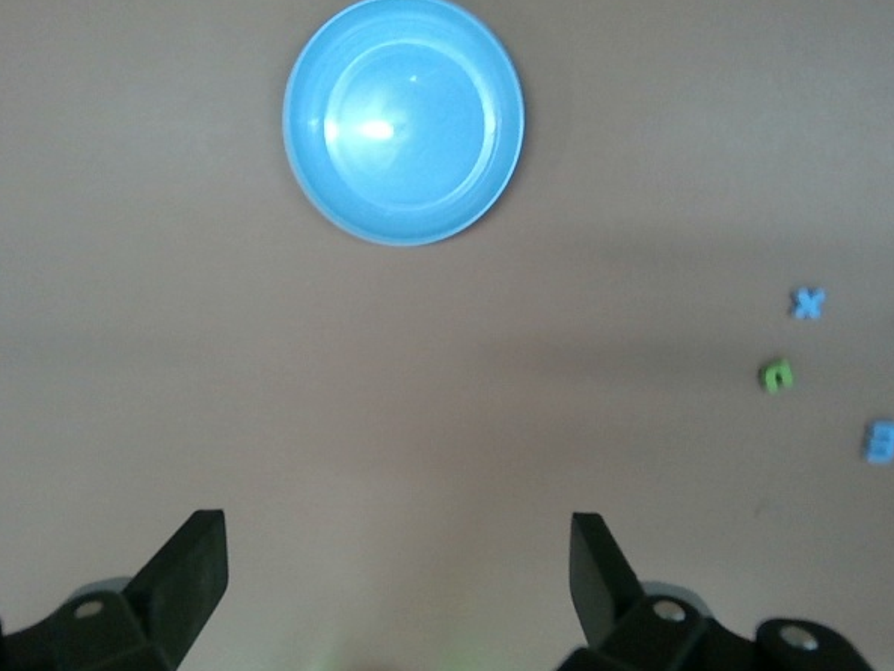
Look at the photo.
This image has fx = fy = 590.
<question>How far should I advance the hand so its fingertips are level with the blue plate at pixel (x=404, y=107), in mm?</question>
<answer>Roughly 352 mm ahead of the tips.</answer>
<question>Find the gripper-frame vertical offset from the pointing axis to the blue plate. [mm]</question>
<answer>Estimate: 217 mm up.</answer>
